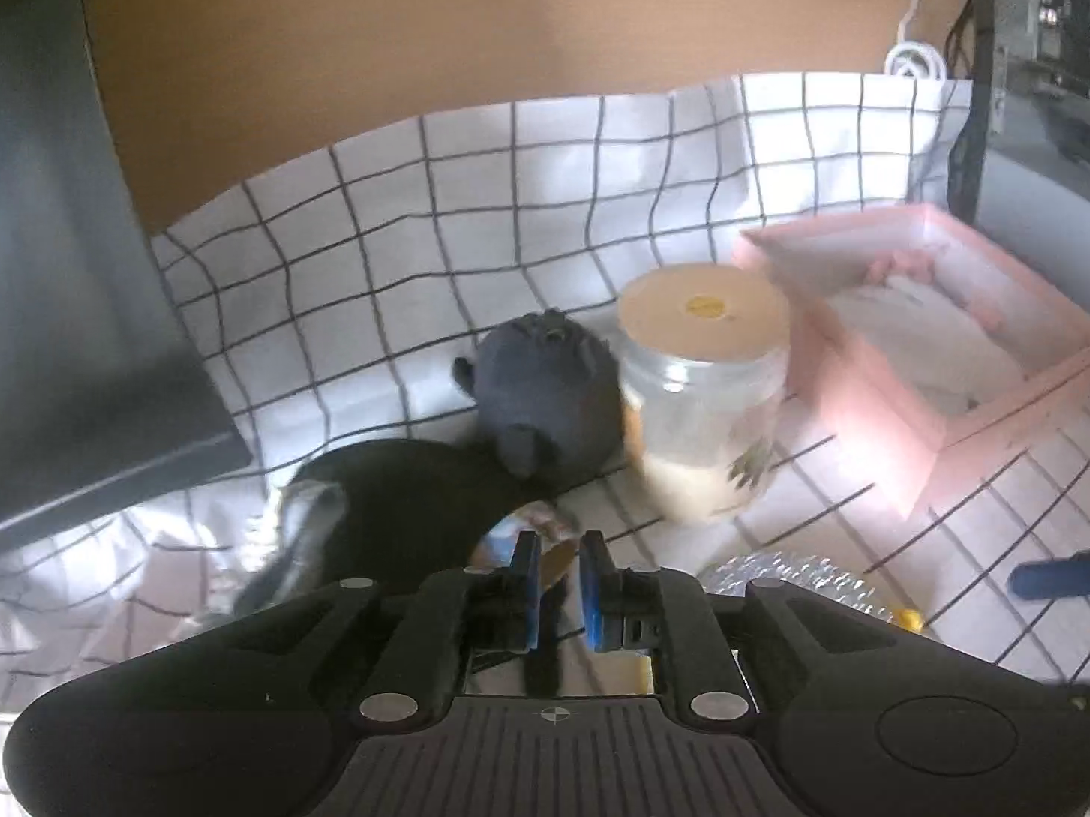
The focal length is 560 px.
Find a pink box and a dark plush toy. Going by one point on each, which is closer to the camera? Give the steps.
Pink box: pixel (924, 456), depth ≈ 21.1 cm
Dark plush toy: pixel (541, 378), depth ≈ 23.4 cm
Compare the depths: 21.1 < 23.4
Closer to the camera: pink box
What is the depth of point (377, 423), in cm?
28.6
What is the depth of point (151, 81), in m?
0.20
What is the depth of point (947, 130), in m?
0.32
